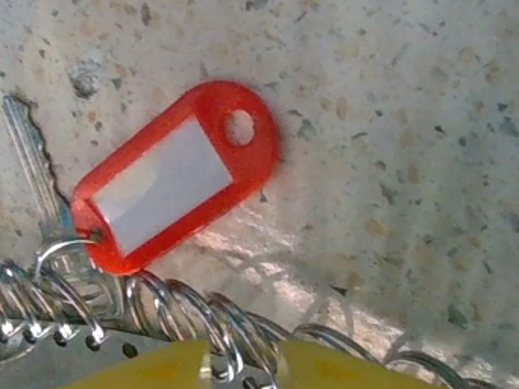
Question: Copying the photo's arrangement of the red tag at (176,173) and the keys at (31,157) onto a shelf, which side would the red tag at (176,173) occupy, left or right?
Answer: right

Question: Suppose something hits the keys at (31,157) on the side opposite the red tag at (176,173). Does the keys at (31,157) move right or left in the image?
Answer: right

